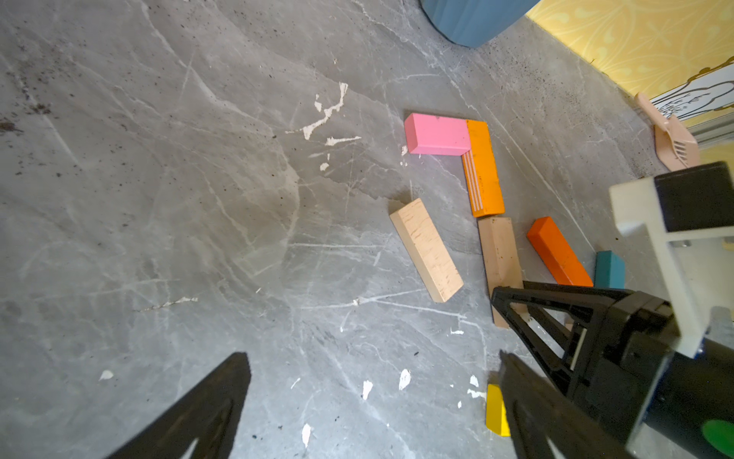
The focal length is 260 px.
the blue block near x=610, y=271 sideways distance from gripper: 27.6 cm right.
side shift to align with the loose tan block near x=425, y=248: 4.3 cm right.
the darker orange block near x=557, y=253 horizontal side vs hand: Right.
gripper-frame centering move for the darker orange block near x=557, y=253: 19.3 cm right, 5.7 cm down.
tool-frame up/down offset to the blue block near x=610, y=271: 9.1 cm down.
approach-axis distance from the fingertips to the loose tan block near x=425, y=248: 10.5 cm.
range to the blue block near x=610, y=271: 29.3 cm.
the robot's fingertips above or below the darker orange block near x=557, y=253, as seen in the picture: Below.
